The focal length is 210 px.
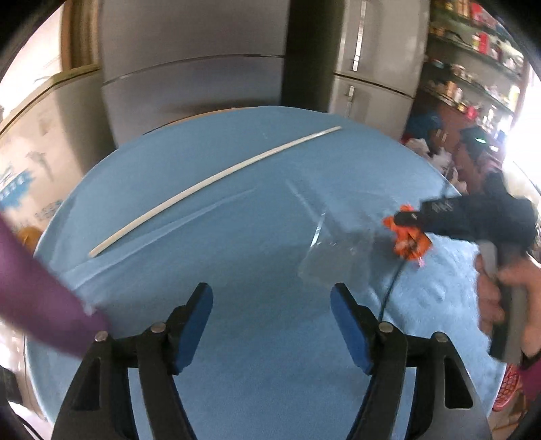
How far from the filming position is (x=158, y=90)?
442mm

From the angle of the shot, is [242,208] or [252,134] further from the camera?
[252,134]

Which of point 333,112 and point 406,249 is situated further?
point 333,112

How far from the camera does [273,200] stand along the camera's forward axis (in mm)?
267

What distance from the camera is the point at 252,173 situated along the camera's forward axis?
302 millimetres

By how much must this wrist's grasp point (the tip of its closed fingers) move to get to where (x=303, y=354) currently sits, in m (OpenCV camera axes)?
(0.028, 0.070, 0.022)

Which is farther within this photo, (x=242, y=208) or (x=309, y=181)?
(x=309, y=181)

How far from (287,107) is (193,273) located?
0.545 metres

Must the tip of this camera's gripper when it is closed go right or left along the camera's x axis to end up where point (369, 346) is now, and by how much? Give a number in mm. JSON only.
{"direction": "right", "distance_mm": 38}

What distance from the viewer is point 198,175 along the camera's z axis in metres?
0.293

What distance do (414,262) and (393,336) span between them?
0.206 metres

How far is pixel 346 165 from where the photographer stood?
342 mm

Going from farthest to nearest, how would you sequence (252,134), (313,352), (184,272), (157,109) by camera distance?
1. (157,109)
2. (252,134)
3. (184,272)
4. (313,352)

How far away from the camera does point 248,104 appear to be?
586 millimetres

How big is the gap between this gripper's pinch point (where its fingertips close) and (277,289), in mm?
64

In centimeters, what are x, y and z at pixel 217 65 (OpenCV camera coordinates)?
(-15.5, -48.9, 44.9)

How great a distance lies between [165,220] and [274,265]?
0.471 ft

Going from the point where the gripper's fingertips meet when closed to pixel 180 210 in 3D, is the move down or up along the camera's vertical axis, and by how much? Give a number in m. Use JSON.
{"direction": "up", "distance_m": 0.061}

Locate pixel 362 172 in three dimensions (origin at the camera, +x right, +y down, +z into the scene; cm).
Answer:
(16.7, -10.7, 33.5)

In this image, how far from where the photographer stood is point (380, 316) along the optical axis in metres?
0.174

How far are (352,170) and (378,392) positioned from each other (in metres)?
0.350

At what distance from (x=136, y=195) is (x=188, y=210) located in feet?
0.336

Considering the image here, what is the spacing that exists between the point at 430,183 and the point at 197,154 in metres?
0.488

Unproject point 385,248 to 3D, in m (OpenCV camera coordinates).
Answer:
(0.144, 0.021, 0.229)

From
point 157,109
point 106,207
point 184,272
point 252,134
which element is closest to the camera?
point 184,272

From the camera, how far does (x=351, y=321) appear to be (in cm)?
8.1

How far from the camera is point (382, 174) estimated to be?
34.2 cm
